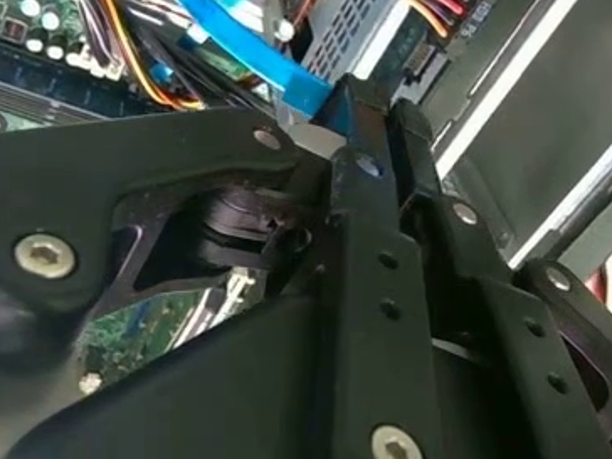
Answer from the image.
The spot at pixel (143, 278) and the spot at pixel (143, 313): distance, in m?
About 0.335 metres.

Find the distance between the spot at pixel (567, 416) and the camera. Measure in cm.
About 7.9 centimetres.

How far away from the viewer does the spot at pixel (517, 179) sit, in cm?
About 26.8 centimetres.

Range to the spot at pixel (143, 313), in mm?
About 424 millimetres.

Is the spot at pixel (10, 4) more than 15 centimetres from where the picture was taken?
Yes.

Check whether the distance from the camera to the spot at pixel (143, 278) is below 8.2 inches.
Yes.

